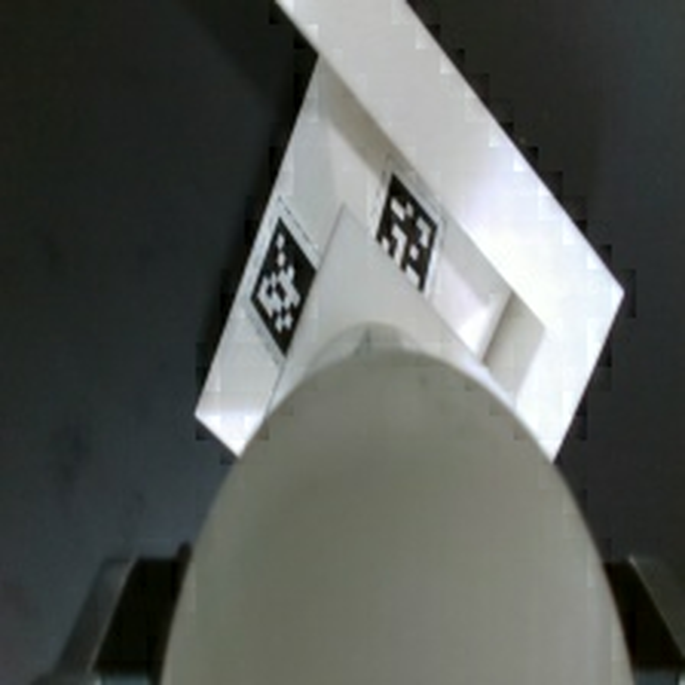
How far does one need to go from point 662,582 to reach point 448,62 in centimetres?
9.8

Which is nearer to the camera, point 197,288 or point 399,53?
point 399,53

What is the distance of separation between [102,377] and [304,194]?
8.9 cm

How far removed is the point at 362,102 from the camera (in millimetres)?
149

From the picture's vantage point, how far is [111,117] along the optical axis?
17.2 cm

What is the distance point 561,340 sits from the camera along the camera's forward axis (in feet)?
0.56

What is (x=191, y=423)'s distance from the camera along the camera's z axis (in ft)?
0.63

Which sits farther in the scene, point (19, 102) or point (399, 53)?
point (19, 102)

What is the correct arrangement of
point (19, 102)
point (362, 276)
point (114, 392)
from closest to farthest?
point (362, 276) → point (19, 102) → point (114, 392)

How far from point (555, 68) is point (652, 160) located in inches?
1.86

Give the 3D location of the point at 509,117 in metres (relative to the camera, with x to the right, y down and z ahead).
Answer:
(0.062, -0.047, 0.184)

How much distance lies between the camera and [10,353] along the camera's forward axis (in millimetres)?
182

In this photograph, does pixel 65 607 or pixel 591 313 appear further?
pixel 65 607

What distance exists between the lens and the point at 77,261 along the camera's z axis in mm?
179

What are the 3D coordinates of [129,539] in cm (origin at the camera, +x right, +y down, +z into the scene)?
(-8.9, 4.7, 19.9)

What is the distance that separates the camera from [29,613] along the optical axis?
200 millimetres

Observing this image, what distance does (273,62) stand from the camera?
0.17 meters

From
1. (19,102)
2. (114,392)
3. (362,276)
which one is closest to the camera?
(362,276)

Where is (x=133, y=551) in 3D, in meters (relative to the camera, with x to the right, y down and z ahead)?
(-0.088, 0.050, 0.200)

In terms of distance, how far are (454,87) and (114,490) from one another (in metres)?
0.15

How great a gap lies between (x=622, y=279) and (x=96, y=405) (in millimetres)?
212

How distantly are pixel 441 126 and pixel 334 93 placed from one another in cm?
3.8

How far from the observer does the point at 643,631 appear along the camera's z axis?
0.09 meters
